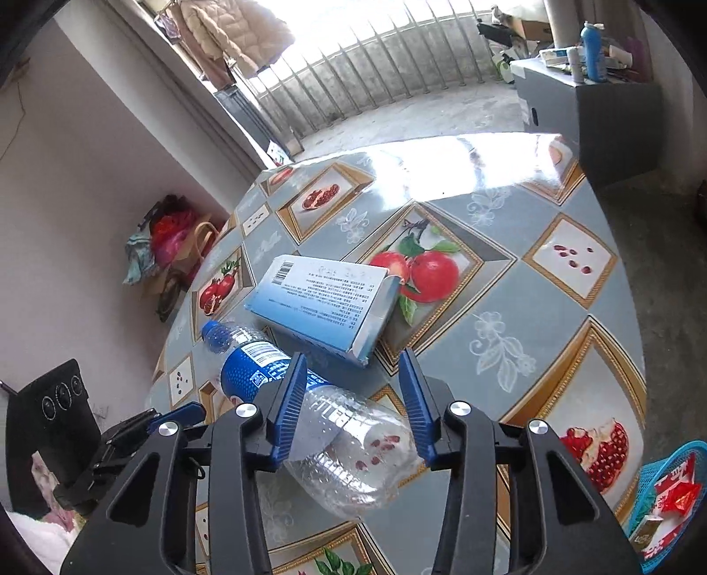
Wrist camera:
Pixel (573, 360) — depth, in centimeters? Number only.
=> 12.8
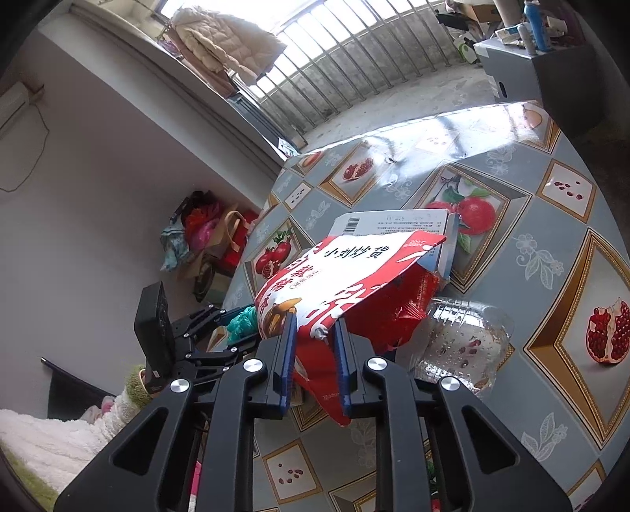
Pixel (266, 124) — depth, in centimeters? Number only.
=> 156.5
